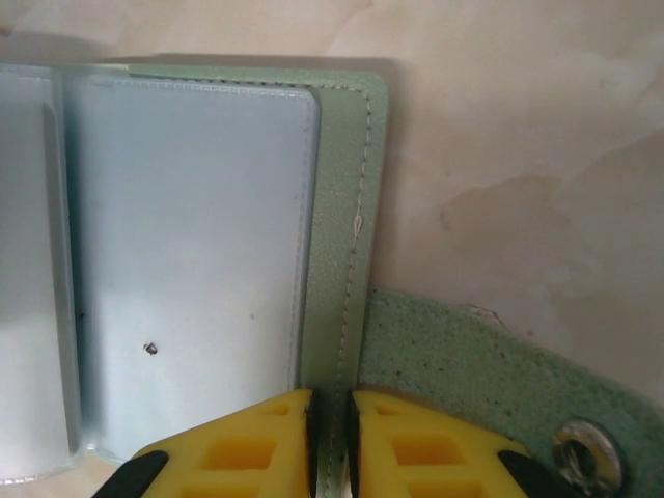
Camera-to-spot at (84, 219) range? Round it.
10 cm.

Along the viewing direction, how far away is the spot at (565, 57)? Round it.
7 cm.

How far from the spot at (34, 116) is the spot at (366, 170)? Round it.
8 cm.

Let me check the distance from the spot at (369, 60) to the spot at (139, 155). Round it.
5 cm.

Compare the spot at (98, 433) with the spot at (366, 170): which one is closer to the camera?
The spot at (366, 170).

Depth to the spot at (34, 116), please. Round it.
9 cm.

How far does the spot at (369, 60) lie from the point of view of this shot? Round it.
8 cm.

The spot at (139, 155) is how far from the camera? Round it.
9 cm.

